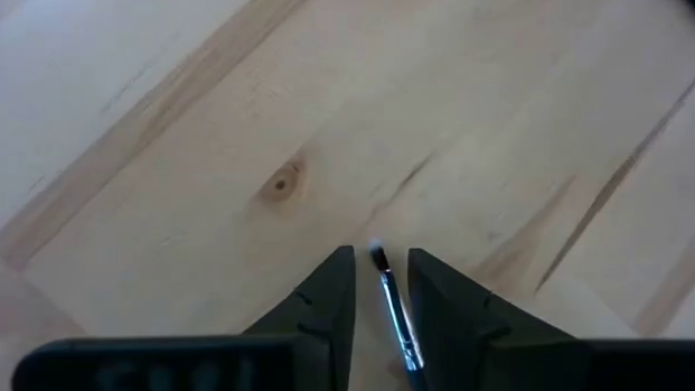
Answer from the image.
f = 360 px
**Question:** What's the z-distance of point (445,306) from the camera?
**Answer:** 7 centimeters.

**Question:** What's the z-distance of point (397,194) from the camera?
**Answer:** 11 centimeters.

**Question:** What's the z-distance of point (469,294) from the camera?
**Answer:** 7 centimeters.

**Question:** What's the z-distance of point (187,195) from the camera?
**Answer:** 11 centimeters.

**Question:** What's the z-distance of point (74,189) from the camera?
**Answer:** 10 centimeters.

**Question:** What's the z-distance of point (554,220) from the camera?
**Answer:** 12 centimeters.

